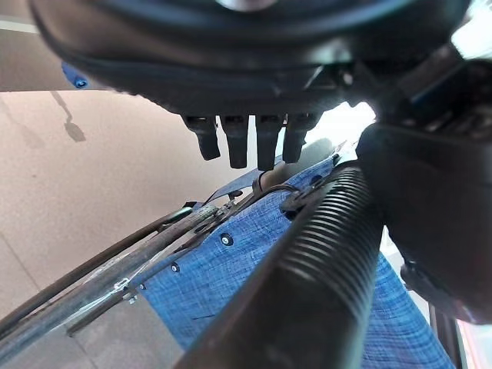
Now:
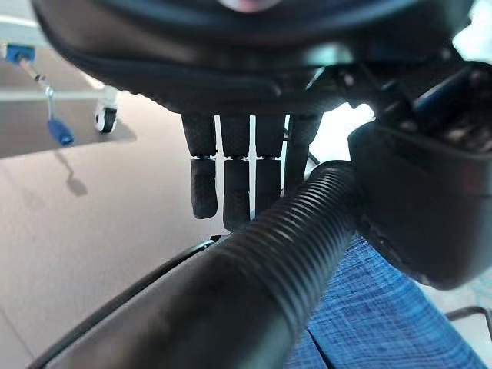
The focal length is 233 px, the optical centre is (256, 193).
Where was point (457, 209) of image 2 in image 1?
on the gripper
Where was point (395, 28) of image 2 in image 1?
on the gripper
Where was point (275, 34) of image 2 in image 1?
on the gripper
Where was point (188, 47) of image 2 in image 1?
on the gripper
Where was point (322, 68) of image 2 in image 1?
on the gripper
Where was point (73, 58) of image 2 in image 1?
on the gripper
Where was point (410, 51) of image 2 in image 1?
on the gripper
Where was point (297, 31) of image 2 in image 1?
on the gripper
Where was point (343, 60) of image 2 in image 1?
on the gripper
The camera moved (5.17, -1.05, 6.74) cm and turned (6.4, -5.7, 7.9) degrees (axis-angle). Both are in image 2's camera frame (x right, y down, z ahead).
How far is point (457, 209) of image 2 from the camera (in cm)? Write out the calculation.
Same point in image 1: it moves with the camera, so can't triangulate
Depth by eye ≈ 5.2 cm
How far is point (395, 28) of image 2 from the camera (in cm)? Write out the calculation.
Same point in image 1: it moves with the camera, so can't triangulate
Depth by eye ≈ 4.8 cm
